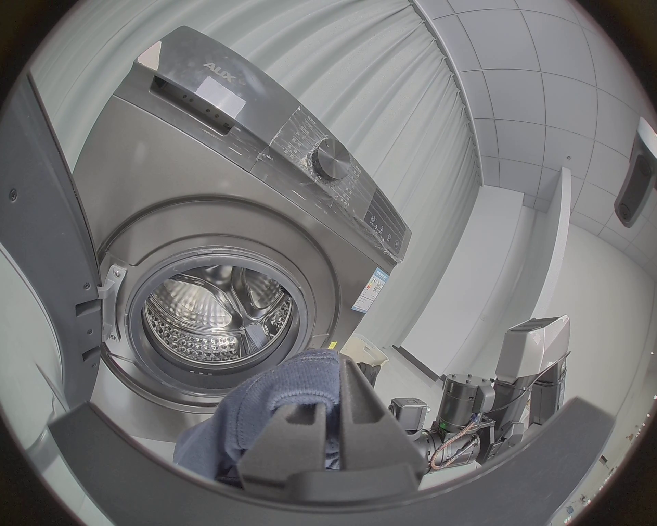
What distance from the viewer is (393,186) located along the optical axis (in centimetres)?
104.9

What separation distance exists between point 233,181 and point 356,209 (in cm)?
19.1

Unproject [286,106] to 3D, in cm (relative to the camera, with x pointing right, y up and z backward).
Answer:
(-5.3, 20.0, -17.8)

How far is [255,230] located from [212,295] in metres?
0.40

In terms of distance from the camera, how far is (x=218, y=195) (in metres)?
0.18

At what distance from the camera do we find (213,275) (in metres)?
0.47

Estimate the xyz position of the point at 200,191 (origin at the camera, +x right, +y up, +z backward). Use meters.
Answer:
(-0.147, 0.082, -0.169)

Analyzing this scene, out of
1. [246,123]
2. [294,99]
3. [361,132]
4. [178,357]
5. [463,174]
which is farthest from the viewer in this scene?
[463,174]

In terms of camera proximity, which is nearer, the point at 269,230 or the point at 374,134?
the point at 269,230

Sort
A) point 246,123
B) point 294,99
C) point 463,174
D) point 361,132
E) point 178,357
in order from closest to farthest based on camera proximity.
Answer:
point 246,123
point 294,99
point 178,357
point 361,132
point 463,174

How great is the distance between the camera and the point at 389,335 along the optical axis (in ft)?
6.16

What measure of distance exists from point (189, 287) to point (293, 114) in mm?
521

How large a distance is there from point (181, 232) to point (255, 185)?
0.361ft

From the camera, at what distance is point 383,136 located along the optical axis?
0.88m

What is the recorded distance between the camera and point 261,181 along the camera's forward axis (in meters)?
0.20

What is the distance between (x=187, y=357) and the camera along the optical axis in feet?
0.99

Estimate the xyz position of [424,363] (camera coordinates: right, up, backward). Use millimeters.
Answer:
(1224, -1285, -1888)

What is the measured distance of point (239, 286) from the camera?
52.8 cm

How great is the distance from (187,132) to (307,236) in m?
0.21

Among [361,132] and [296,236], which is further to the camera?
[361,132]

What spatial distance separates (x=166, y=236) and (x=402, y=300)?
1850mm

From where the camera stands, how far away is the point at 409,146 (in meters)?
1.01

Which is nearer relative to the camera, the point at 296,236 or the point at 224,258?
the point at 224,258
